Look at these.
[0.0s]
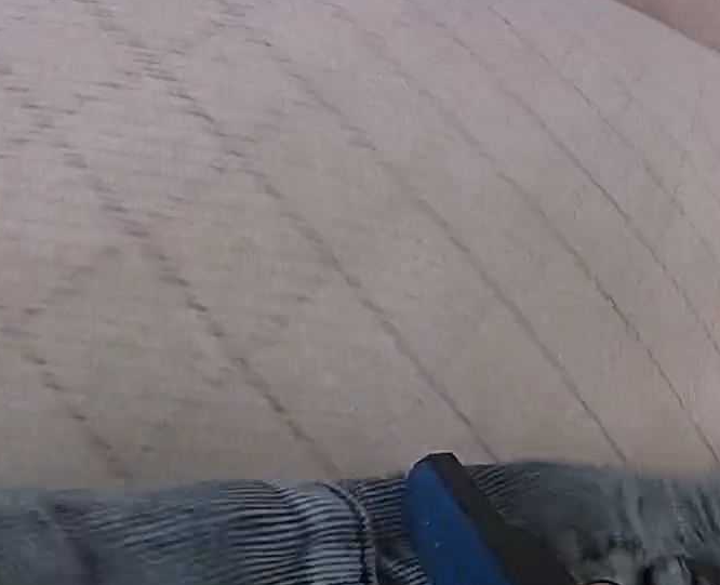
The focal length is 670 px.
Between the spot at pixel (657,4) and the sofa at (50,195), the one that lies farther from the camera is the spot at pixel (657,4).
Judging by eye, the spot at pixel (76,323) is 4.9 inches from the camera.
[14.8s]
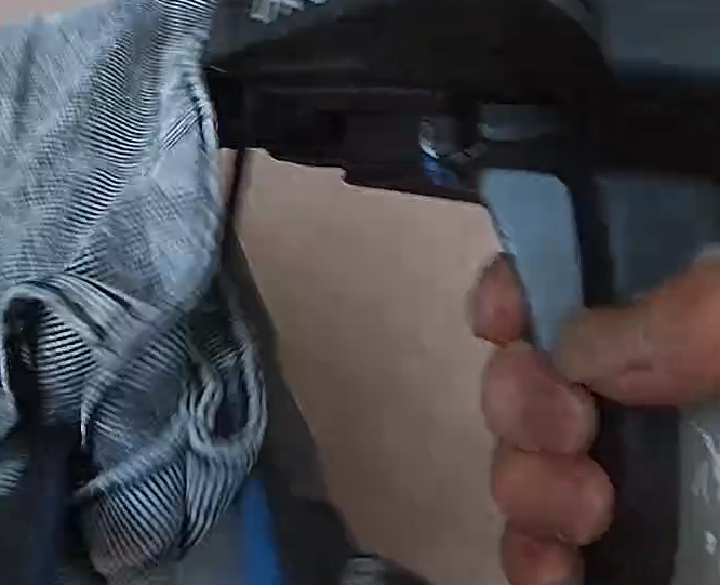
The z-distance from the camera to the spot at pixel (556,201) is 4.3 inches.
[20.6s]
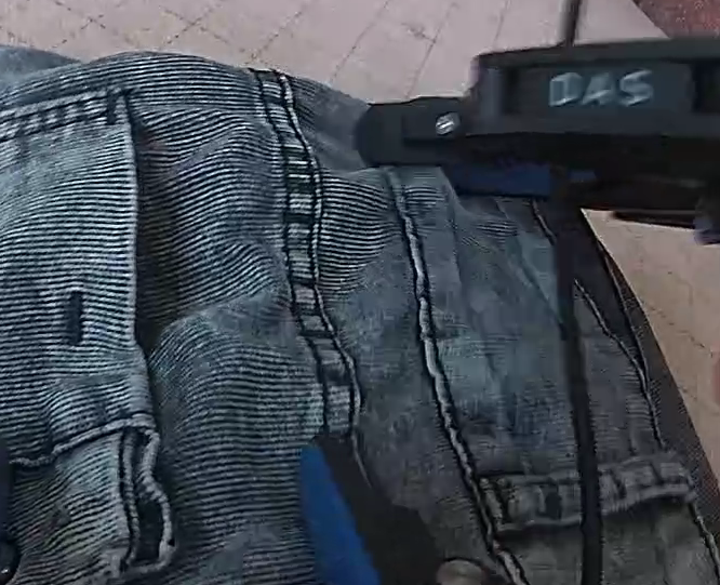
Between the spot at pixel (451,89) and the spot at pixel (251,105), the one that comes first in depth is the spot at pixel (251,105).
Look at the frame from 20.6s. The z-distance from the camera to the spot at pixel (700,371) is 10.7 inches.
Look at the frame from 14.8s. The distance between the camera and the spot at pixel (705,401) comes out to 3.7 inches.
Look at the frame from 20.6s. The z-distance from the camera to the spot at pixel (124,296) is 4.5 inches.
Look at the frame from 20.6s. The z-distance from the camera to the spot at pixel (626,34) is 20.7 inches.
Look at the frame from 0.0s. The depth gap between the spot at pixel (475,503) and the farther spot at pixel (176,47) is 2.5 inches.
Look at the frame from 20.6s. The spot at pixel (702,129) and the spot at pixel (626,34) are 19.5 inches apart.
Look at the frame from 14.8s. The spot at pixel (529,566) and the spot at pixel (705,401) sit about 1.5 inches from each other.
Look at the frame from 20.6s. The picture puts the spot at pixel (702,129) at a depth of 4.2 inches.
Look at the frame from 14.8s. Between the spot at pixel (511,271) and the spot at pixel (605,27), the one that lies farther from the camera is the spot at pixel (511,271).
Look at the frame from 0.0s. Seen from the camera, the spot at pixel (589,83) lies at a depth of 9.8 inches.
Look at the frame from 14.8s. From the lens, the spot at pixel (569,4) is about 3.1 inches away.
